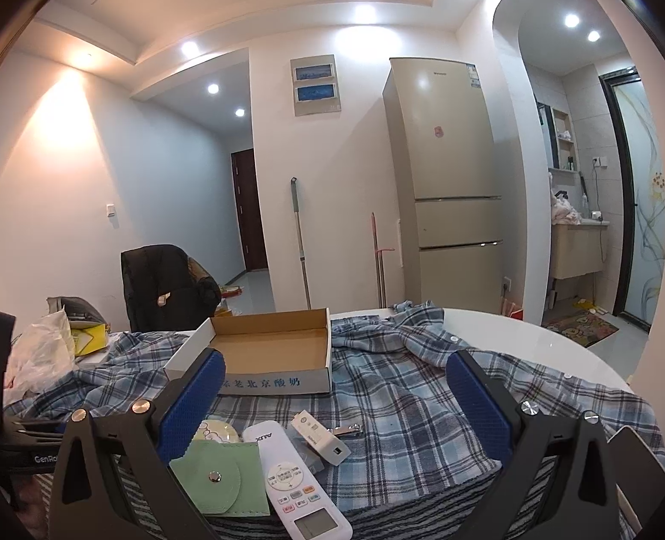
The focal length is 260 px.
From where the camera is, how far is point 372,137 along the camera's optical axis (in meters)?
1.621

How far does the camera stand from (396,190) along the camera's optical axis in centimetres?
169.7

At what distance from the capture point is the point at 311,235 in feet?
5.851

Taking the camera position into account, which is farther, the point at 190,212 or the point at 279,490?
the point at 190,212

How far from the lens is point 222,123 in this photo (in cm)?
326.2

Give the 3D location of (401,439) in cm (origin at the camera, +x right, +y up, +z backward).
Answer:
(7.0, -17.2, -22.2)

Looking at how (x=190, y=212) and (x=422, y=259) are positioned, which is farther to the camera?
(x=190, y=212)

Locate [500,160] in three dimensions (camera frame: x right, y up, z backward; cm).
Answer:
(115.8, 76.2, -143.4)

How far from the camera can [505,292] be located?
1.610 metres

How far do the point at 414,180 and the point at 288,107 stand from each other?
106.8cm

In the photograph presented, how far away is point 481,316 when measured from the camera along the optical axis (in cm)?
46.0

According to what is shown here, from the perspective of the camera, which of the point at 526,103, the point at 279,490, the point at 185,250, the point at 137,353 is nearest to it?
the point at 279,490

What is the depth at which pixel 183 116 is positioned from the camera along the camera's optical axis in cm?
258.0

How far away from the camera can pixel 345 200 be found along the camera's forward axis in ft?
5.659

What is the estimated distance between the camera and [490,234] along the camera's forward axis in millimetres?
1250

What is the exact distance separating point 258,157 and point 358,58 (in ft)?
3.498

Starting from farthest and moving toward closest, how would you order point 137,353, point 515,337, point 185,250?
1. point 185,250
2. point 137,353
3. point 515,337

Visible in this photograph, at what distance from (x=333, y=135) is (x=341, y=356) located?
161.8 centimetres

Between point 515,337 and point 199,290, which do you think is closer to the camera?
point 515,337

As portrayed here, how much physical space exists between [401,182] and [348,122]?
0.584 metres

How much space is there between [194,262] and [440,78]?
181.3 centimetres

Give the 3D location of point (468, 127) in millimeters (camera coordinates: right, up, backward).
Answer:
(720, 763, -1114)

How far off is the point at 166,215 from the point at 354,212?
2.037 m
